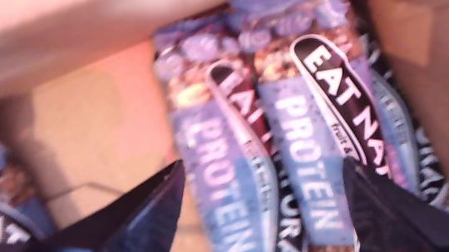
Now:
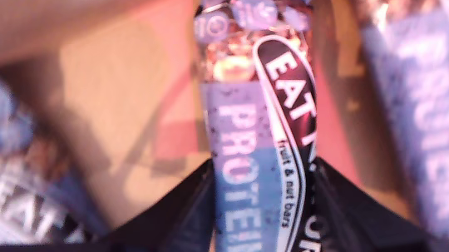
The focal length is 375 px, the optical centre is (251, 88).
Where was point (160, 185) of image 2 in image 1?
hidden
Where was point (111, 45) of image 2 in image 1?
[78, 86]
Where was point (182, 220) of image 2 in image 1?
on the gripper
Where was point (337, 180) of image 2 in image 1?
on the gripper
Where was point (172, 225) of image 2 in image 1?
on the gripper
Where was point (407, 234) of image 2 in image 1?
on the gripper
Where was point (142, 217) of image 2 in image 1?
on the gripper
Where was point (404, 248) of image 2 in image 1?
on the gripper
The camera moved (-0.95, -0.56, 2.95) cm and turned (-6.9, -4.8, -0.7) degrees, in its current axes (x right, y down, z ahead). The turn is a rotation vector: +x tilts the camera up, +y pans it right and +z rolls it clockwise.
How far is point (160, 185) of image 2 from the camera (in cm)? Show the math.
Match in image 1: hidden, so can't triangulate
Depth by eye ≈ 14.1 cm
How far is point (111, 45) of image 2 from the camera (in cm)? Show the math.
Match in image 1: (78, 86)
Lens distortion: small
Corrected for the turn = (78, 86) rotated by (6.9, 4.8, 0.7) degrees = (114, 40)
Shift in y = 40 - 45 = -5 px, too small to triangulate
Depth by eye ≈ 13.3 cm
